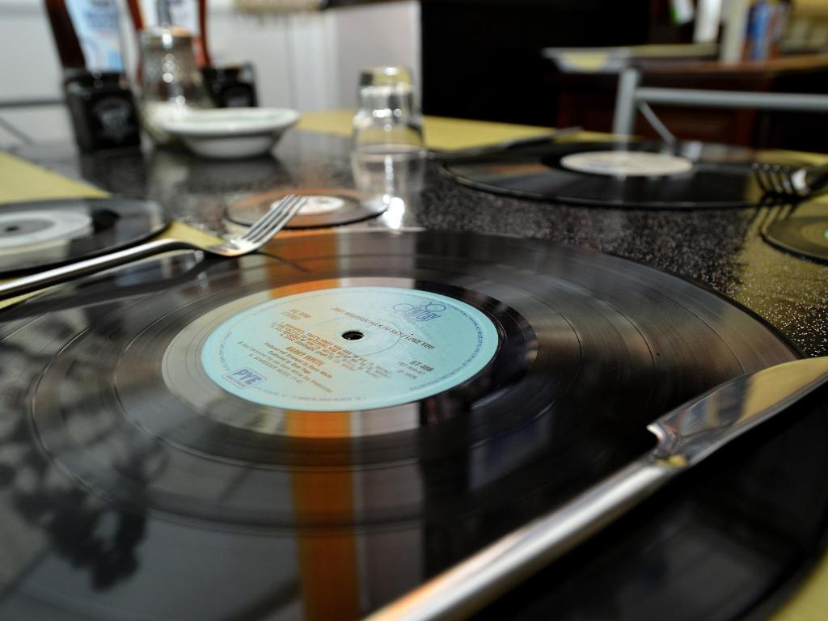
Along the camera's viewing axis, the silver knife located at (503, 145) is 940 mm out.
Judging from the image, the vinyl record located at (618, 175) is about 277 mm long.
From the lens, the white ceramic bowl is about 954 mm away.
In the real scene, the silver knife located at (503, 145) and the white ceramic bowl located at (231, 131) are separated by 281 mm, point to point.
